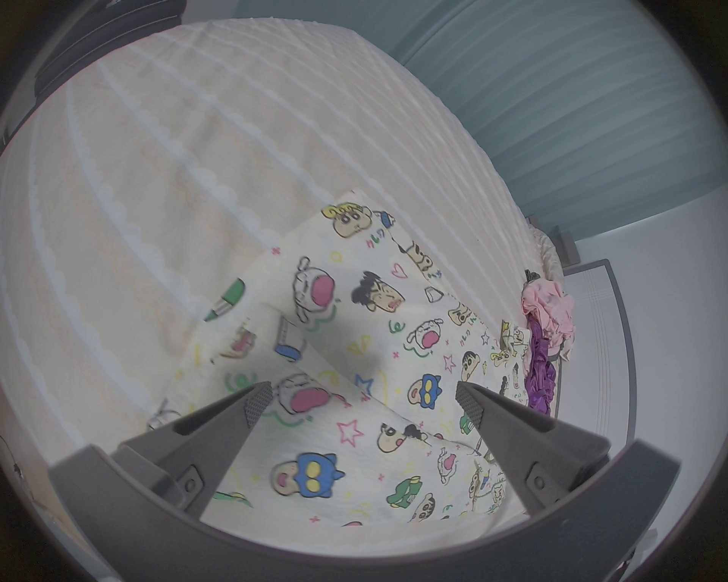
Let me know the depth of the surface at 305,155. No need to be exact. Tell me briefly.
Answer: Approximately 19 cm.
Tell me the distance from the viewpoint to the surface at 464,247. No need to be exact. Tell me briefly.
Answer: It's about 33 cm away.
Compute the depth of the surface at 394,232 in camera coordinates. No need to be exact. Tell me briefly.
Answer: Approximately 24 cm.
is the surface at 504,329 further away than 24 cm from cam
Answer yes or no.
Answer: Yes.
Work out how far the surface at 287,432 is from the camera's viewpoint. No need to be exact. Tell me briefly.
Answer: 11 cm or so.
